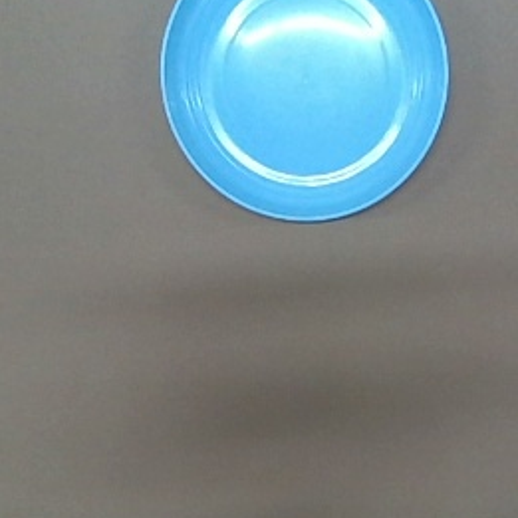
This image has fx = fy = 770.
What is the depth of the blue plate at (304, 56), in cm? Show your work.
Actual span: about 19.7 cm
Opposite edges: (161, 73), (447, 73)
Span in pixels = 447 - 161 = 286 px
Distance = focal length * actual span / span in pixels = 770 * 19.7 / 286 = 53.0 cm
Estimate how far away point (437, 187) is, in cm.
57.1
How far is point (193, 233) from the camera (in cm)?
58.0
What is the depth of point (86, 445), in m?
0.624
